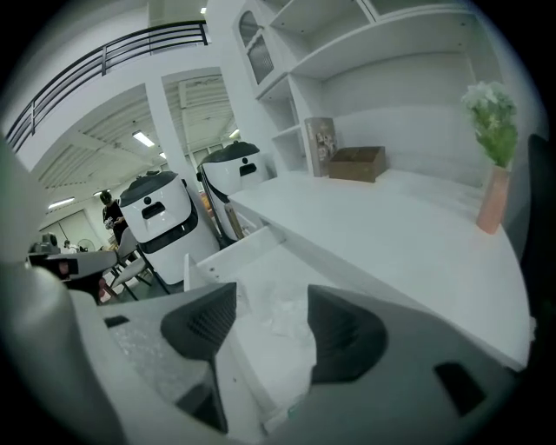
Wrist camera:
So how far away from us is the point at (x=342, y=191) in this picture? ~15.0 inches
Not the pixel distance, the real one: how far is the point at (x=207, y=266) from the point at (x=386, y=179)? ~25.5 inches
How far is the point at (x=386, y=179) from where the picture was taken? ~14.6 inches
